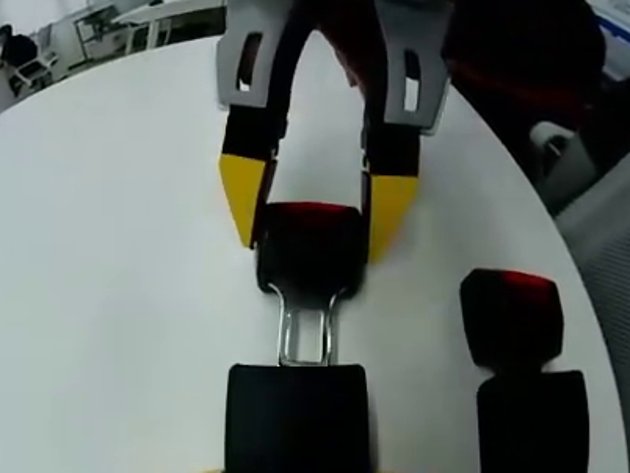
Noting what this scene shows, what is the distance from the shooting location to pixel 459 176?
0.244 m

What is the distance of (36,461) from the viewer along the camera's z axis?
0.309ft

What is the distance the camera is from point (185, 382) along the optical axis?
0.133 metres

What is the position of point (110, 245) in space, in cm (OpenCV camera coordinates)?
(-12.9, -0.1, 18.3)

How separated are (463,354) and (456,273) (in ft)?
0.166

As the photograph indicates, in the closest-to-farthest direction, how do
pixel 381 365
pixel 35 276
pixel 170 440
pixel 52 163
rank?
pixel 170 440 < pixel 381 365 < pixel 35 276 < pixel 52 163

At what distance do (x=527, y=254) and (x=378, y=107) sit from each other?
151 mm

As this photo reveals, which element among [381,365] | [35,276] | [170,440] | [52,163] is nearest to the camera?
[170,440]

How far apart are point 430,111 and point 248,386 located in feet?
0.426

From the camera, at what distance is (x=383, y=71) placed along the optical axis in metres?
0.126

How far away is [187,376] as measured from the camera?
13.5 cm

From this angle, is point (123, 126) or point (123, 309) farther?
point (123, 126)

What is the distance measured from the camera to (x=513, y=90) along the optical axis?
1.828ft

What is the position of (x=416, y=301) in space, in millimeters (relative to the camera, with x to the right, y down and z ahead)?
(54, 33, 168)

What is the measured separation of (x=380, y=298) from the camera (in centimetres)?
16.8

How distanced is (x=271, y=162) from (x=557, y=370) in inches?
7.56

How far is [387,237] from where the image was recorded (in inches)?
5.99

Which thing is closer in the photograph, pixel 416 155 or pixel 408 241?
pixel 416 155

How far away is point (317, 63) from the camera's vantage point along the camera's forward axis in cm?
37.7

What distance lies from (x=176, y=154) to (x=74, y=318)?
0.483ft

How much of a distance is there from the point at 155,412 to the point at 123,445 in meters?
0.024

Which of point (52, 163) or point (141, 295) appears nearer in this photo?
point (141, 295)

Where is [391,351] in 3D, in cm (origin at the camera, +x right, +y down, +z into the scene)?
(3.7, 5.4, 14.9)
